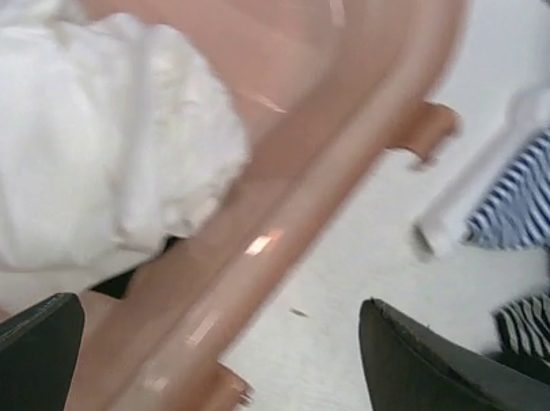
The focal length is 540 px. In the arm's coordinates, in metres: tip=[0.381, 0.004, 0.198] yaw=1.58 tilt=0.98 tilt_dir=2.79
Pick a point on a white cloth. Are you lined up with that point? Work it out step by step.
White cloth: pixel (78, 140)
Spot straight below the gripper: (102, 282)
Gap right in the image ≈ -0.020 m
Gap up in the image ≈ 0.062 m
Image right, in the arm's axes = (cos(yaw), sin(yaw)) = (cos(1.58), sin(1.58)) = (-0.009, 1.000)
Image up, in the arm's axes = (-sin(yaw), cos(yaw)) = (-1.000, -0.009)
Move = gap right * image right + gap up * image up = -0.020 * (-0.009, 1.000) + 0.062 * (-1.000, -0.009) = (-0.062, -0.021) m
Goal = tip + move = (0.381, 0.004) + (-0.062, -0.021) = (0.319, -0.017) m
Distance to move = sqrt((-0.062)^2 + (-0.021)^2) = 0.065 m
Lined up (within 0.02 m)? 0.065 >= 0.02, so no
